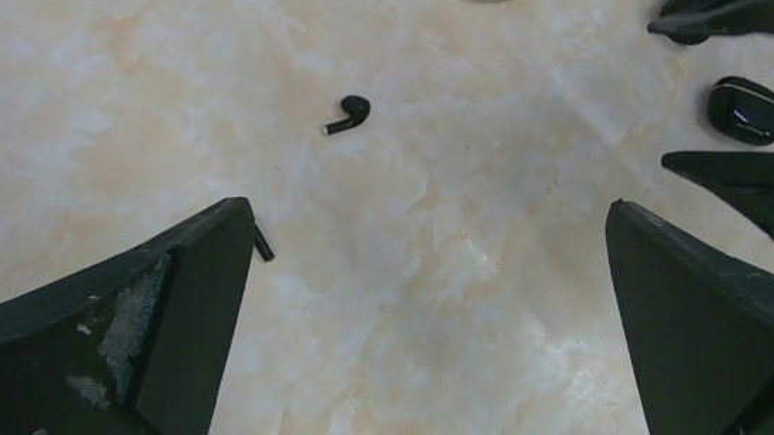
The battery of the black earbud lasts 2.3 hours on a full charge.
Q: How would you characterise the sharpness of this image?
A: The image is somewhat soft and lacks fine detail.
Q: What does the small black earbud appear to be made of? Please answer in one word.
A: Plastic
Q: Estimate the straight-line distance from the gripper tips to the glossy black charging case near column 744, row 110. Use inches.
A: 13.9
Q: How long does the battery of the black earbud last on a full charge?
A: The battery of the black earbud lasts 2.3 hours on a full charge.
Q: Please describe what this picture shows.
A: The picture shows a mottled cream and tan surface with a few small black objects on it, including one that looks like a wireless earbud, while dark gripper parts extend in from the left and right edges.
